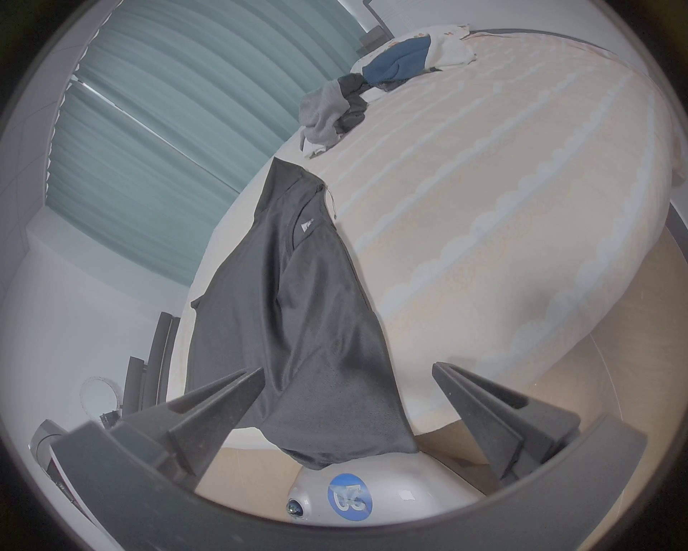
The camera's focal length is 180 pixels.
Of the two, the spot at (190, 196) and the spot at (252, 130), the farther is the spot at (190, 196).
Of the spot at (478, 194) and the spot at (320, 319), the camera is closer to the spot at (478, 194).
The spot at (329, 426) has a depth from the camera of 121 mm.
